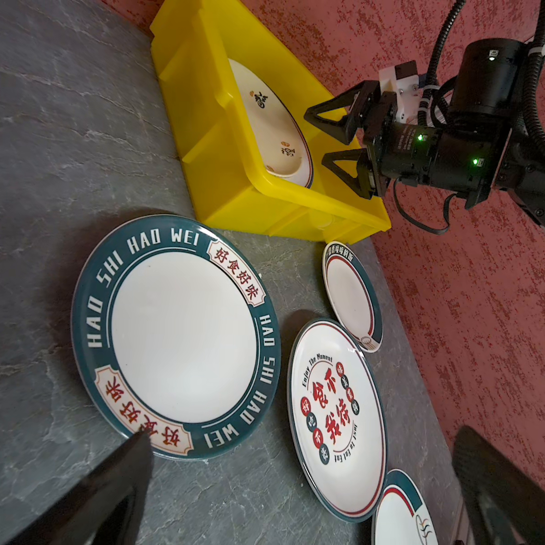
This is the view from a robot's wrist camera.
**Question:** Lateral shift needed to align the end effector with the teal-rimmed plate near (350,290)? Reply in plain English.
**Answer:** I'd say 8.2 cm right.

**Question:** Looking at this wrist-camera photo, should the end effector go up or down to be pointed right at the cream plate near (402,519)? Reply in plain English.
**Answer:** In the picture, down.

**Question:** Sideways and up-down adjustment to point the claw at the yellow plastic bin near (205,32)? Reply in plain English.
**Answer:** 8.7 cm left and 14.2 cm up, roughly.

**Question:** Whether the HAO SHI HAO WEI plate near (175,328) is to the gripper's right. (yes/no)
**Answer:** No.

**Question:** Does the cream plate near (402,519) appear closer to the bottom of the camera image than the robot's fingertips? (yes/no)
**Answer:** Yes.

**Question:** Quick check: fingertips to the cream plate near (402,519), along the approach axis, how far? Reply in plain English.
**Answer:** Approximately 15.8 cm.

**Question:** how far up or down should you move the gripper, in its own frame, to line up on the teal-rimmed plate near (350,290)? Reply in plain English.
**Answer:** The gripper should go 18.2 cm down.

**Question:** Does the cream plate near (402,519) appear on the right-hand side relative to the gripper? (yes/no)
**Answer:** Yes.

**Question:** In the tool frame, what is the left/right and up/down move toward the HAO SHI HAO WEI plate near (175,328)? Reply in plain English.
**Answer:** Shift 10.2 cm left and 6.1 cm down.

